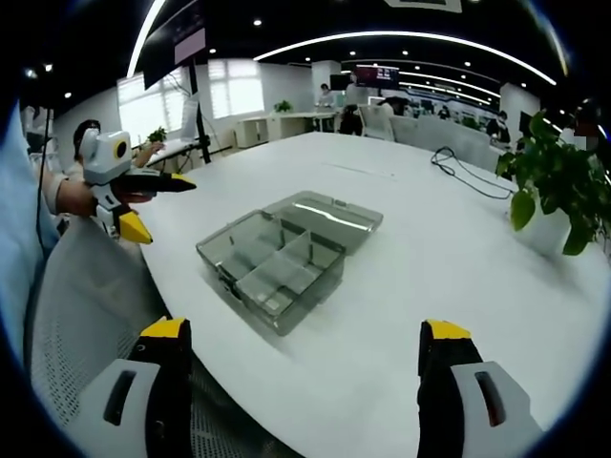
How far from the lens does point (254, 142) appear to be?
430.4cm

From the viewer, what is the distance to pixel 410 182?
49.1 cm

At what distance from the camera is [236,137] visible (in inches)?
172.47

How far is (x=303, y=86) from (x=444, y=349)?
6.741 meters

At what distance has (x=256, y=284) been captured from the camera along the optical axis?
0.674 ft

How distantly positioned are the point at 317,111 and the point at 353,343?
4.431 metres

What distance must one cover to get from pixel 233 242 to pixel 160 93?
4.866 metres

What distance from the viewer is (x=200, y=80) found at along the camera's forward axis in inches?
124.05

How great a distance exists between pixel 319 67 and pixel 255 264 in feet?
20.323

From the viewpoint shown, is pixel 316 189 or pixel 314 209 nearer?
pixel 314 209

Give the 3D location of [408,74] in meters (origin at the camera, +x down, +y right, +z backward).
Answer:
(-4.759, 3.053, -4.071)

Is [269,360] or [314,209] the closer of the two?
[269,360]

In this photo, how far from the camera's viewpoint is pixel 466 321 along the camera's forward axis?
0.169 metres

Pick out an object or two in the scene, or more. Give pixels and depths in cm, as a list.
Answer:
- box (272, 262): 21.3 cm

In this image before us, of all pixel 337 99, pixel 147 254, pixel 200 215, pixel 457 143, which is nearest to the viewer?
pixel 147 254

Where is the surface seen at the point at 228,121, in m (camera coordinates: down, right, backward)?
(-2.704, -1.871, -4.093)

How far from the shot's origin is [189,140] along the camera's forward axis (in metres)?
0.781

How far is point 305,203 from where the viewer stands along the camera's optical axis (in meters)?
0.356
